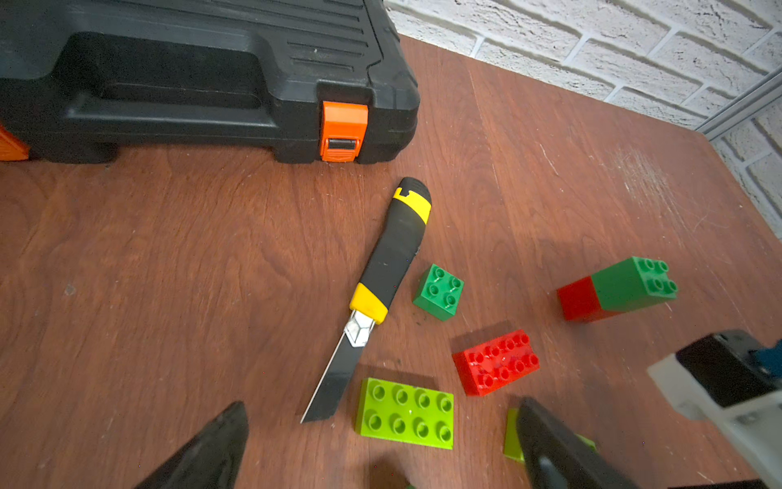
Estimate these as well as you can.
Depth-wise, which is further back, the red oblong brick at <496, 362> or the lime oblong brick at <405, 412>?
the red oblong brick

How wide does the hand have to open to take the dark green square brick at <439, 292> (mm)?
around 35mm

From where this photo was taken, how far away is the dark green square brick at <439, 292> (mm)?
around 222mm

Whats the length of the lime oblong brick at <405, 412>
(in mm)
around 66mm

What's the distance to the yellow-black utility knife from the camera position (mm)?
around 223mm

